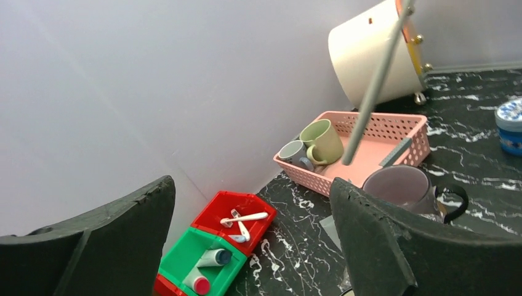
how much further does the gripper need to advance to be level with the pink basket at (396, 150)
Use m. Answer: Approximately 0.211m
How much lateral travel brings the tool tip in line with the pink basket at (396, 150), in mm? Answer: 245mm right
